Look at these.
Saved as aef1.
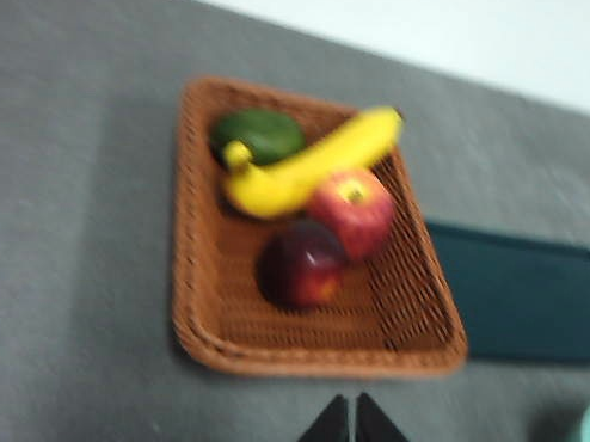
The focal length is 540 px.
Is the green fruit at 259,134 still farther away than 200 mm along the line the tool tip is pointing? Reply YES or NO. YES
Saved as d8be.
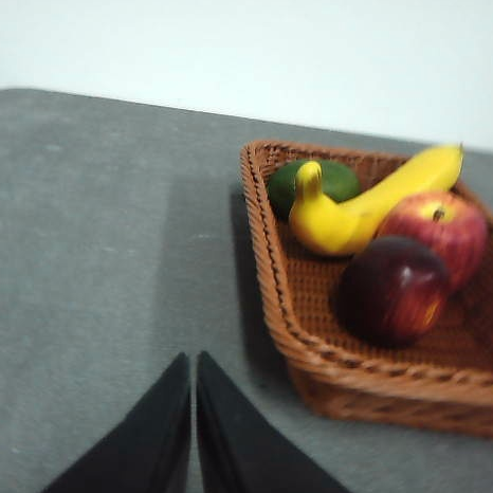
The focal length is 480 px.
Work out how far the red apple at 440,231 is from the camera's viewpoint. around 315 mm
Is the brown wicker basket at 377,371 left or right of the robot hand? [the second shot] right
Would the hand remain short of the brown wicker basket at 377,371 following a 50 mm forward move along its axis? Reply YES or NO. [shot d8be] YES
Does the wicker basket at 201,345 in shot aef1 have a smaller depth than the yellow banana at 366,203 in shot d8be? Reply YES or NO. YES
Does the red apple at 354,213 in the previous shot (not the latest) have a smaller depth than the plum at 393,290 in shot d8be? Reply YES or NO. NO
